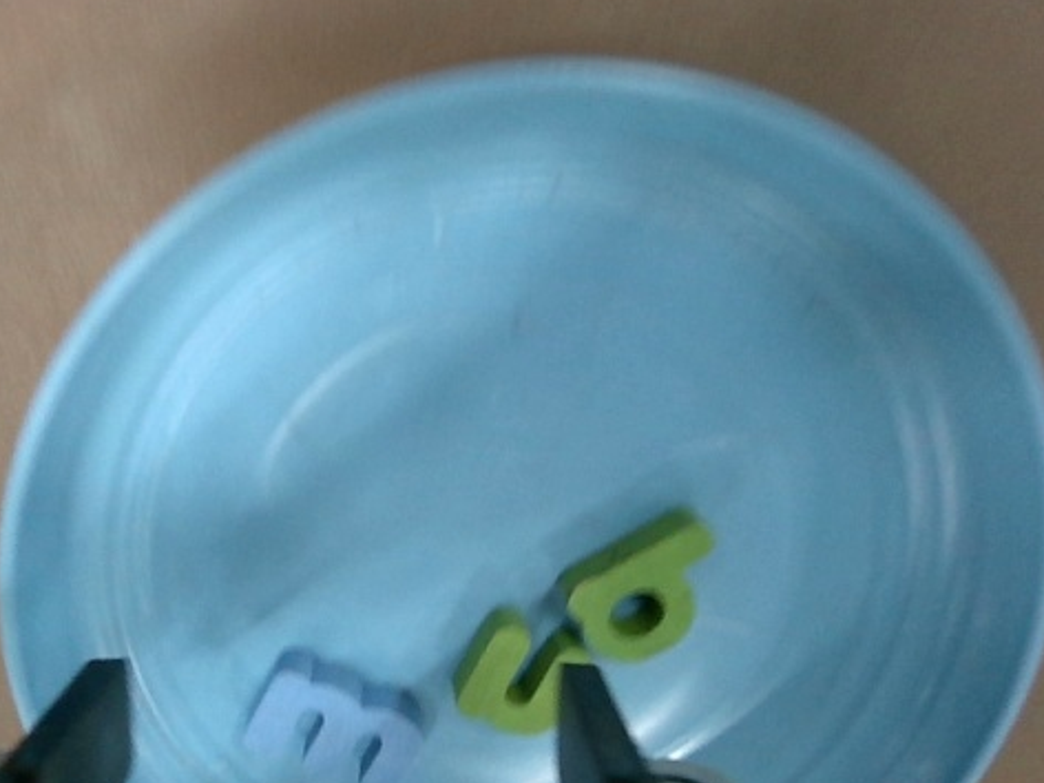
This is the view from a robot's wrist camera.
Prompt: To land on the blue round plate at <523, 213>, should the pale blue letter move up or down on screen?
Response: up

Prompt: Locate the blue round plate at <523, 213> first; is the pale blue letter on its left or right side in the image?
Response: left

